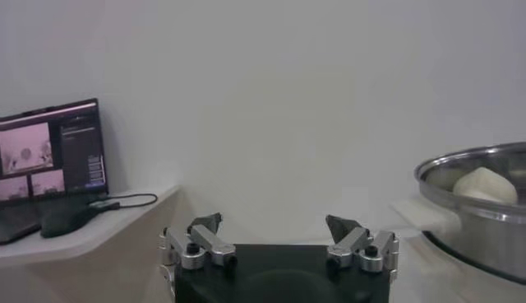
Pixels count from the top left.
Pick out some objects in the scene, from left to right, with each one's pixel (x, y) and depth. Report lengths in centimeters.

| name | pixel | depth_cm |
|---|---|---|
| black laptop | [51, 157] | 71.1 |
| black computer mouse | [62, 221] | 45.3 |
| silver metal pot | [491, 236] | 25.4 |

